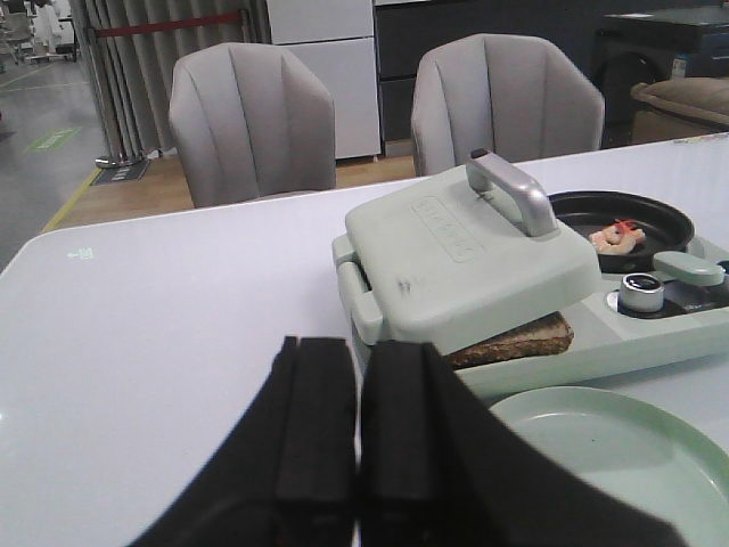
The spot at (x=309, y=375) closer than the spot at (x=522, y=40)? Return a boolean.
true

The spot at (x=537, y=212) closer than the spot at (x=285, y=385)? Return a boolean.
false

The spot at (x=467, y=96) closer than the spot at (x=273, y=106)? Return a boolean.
true

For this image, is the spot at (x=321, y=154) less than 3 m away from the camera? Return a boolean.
true

